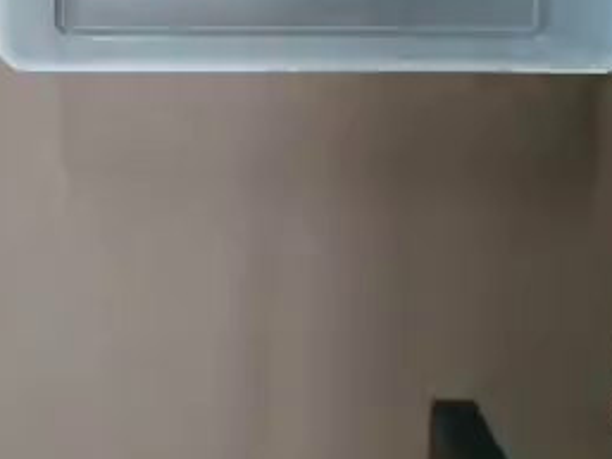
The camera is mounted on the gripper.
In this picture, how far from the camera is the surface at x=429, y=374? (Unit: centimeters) Roughly 62.3 cm.
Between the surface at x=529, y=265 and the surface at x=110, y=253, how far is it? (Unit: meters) Close to 0.266 m.
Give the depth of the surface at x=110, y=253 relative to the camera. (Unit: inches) The depth is 23.0 in.
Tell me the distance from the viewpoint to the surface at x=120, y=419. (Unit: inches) Roughly 24.2 in from the viewpoint.
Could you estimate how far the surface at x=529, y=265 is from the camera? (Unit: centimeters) The depth is 61.0 cm.
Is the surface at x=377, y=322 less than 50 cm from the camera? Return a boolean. False
